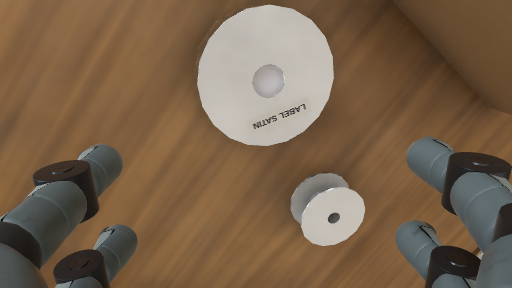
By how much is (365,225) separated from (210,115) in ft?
0.713

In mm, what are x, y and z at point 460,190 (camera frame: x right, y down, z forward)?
(58, 13, 93)

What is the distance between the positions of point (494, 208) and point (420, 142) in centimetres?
4.5

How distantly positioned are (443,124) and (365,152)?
84mm

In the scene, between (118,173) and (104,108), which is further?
(104,108)

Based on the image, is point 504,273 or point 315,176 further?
point 315,176

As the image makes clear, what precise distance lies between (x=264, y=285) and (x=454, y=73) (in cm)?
28.0

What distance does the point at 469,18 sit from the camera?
20.9 cm

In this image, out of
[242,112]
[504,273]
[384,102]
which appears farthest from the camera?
[384,102]

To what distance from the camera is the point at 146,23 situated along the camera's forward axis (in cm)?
22.6

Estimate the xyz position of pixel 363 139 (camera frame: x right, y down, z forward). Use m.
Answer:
(0.100, -0.004, 0.306)

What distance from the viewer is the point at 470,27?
0.218 metres

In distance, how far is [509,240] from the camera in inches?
2.58

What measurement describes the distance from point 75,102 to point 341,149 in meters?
0.222

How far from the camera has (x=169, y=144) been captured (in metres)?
0.263

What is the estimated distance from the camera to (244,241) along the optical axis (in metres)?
0.320

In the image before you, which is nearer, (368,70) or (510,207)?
(510,207)

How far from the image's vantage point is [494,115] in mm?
333

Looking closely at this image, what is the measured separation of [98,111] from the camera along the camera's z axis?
0.789ft

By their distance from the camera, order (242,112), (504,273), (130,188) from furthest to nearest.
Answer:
(130,188) → (242,112) → (504,273)

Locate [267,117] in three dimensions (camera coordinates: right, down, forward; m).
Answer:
(0.009, -0.020, 0.243)

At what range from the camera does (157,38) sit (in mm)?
231

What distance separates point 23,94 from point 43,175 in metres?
0.162
